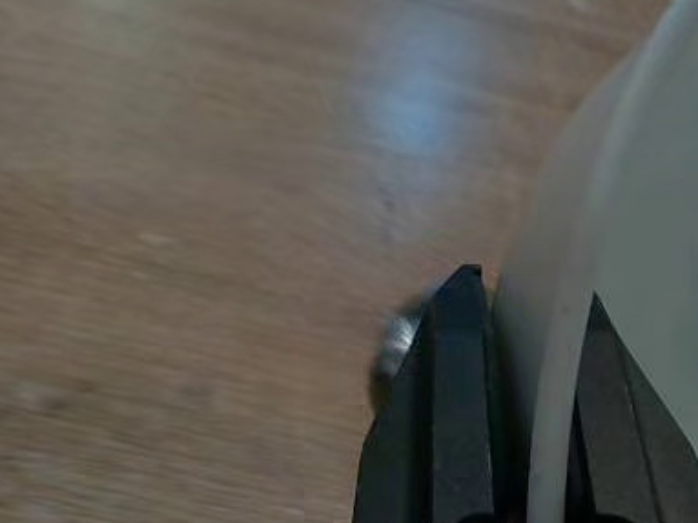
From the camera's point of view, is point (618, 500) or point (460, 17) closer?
point (618, 500)

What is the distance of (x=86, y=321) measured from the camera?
207 mm

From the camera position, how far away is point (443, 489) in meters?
0.068

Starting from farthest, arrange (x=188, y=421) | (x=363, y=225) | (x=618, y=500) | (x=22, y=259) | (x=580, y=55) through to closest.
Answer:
(x=580, y=55) > (x=363, y=225) > (x=22, y=259) > (x=188, y=421) > (x=618, y=500)

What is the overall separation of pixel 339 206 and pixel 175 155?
0.061 metres

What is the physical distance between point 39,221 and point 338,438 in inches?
4.44

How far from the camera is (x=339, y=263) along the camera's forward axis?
0.795 feet

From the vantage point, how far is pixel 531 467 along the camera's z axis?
0.070 m

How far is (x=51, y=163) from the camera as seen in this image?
0.254m

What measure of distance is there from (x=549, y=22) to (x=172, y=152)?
11.07 inches

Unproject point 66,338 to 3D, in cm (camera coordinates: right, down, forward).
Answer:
(-7.2, 1.9, 20.2)

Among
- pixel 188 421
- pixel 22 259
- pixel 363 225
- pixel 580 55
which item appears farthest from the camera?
pixel 580 55

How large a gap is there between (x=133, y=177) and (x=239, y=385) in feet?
0.306

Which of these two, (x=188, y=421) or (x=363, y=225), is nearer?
(x=188, y=421)

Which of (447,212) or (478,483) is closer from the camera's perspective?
(478,483)

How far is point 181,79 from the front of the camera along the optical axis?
31.0 centimetres

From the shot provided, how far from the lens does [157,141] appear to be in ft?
0.899

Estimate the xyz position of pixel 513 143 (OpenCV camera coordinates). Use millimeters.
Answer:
(73, -53, 323)

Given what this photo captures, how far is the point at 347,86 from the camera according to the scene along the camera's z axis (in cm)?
33.3

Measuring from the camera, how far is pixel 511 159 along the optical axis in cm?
31.4

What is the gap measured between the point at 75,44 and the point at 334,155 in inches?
4.76

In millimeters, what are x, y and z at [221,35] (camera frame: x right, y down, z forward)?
(-60, -106, 347)

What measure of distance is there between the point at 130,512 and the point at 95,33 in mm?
224
